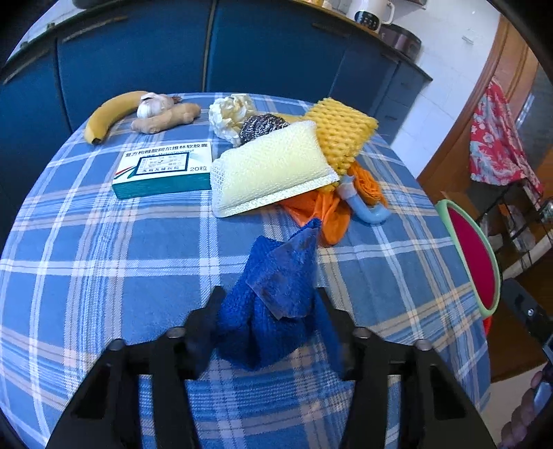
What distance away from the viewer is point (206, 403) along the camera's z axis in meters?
0.088

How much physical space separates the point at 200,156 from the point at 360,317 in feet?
0.603

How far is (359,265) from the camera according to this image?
16.2 centimetres

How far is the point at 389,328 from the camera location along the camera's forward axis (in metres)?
0.134

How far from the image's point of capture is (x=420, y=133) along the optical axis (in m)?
0.999

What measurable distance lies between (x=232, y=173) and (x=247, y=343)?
0.110 m

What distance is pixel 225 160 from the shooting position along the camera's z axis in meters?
0.149

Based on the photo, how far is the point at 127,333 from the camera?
99 mm

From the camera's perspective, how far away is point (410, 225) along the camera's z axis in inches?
8.10

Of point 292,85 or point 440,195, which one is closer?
point 292,85

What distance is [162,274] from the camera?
0.127 meters

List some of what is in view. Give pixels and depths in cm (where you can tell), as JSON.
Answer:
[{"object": "blue plaid tablecloth", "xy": [104, 249], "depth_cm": 12.5}, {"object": "teal medicine box", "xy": [162, 171], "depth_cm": 15.3}, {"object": "white mesh sponge", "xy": [273, 169]}, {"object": "crumpled blue cloth", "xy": [277, 297], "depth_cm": 9.6}]

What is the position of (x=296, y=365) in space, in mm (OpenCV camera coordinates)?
(15, 78, 111)

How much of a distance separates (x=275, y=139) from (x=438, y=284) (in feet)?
0.687

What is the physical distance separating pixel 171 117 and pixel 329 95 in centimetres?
69.7

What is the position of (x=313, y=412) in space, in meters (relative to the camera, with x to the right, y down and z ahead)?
(0.025, 0.106, 0.094)

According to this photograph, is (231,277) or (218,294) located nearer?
(218,294)

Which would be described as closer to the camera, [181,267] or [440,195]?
[181,267]
